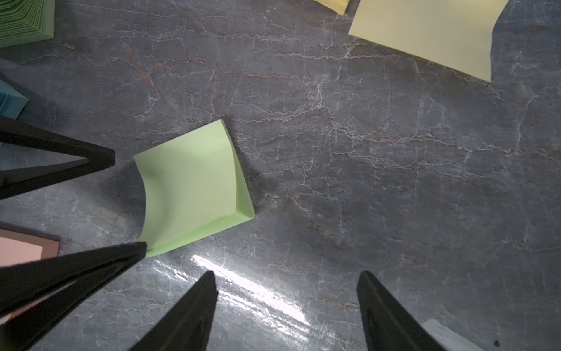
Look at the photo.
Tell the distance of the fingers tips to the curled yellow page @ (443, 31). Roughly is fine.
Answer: approx 20 cm
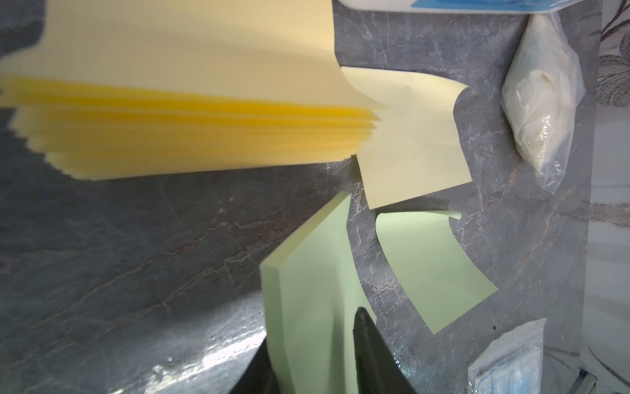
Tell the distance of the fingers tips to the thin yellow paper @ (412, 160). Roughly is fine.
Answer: approx 11 cm
